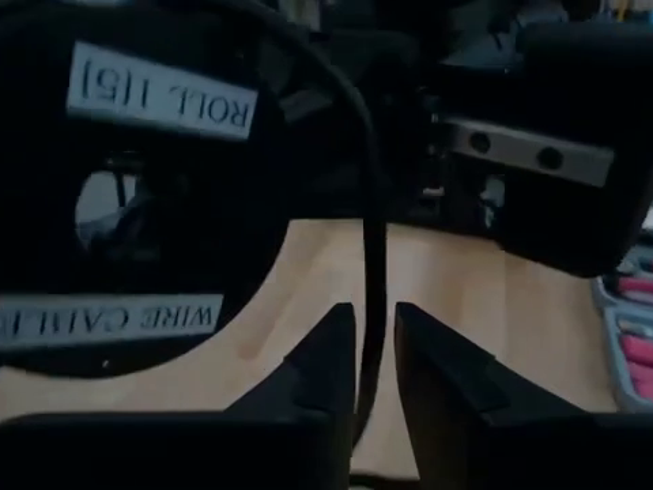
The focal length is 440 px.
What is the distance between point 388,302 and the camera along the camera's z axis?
460mm

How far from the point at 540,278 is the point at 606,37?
446 millimetres

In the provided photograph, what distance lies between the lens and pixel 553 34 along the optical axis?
0.11 m

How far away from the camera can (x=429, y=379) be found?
75mm

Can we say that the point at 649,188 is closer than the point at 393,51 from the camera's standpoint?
Yes

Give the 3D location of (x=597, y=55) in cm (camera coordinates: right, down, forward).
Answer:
(6.5, -4.5, 10.4)

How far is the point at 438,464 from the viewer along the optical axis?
7.3cm

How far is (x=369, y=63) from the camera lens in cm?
13.0

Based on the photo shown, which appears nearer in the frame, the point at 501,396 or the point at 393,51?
the point at 501,396

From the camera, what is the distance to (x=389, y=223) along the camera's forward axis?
595 mm

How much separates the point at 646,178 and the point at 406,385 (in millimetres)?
76

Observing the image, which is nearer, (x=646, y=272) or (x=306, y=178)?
(x=306, y=178)

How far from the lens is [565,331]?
428mm

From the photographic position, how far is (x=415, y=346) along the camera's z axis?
8.2 centimetres

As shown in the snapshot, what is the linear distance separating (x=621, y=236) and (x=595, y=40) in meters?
0.05

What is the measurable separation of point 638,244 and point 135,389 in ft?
1.90

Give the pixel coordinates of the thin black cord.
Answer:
[373, 259]

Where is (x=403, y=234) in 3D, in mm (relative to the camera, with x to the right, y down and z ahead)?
(100, -13, 573)
